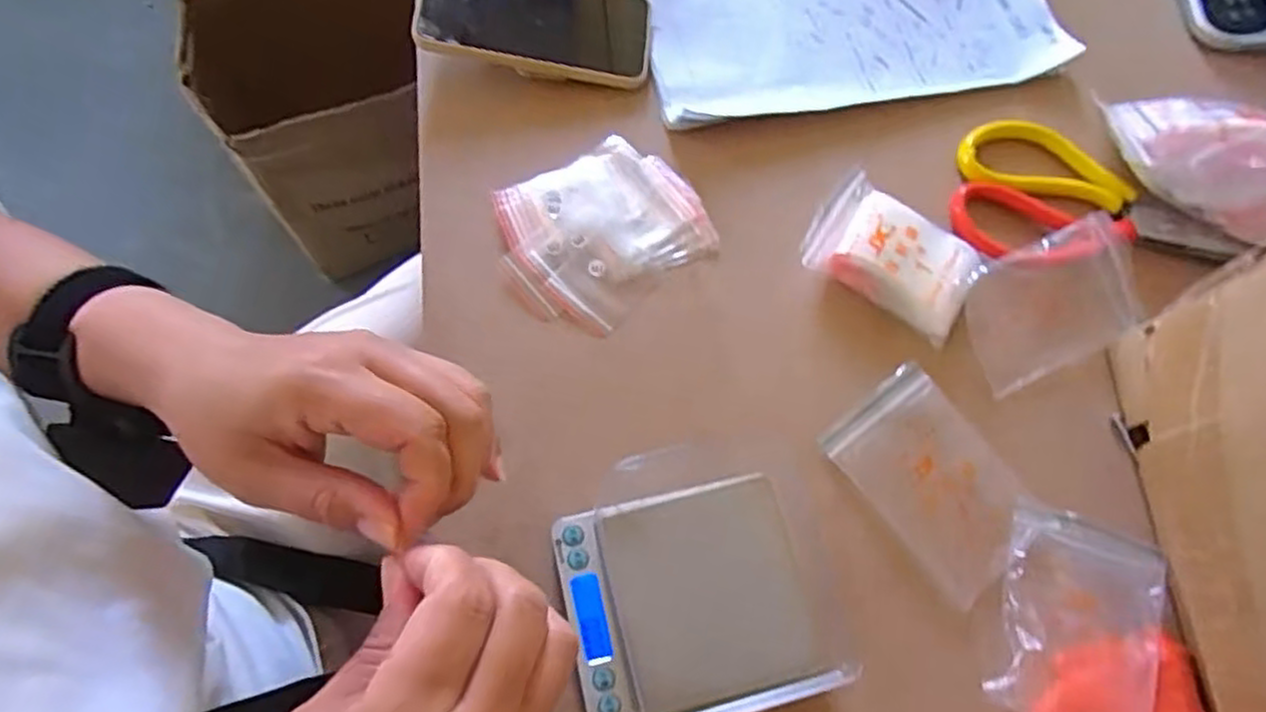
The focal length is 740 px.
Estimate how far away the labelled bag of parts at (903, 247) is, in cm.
46.4
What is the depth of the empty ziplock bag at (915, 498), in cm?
42.2
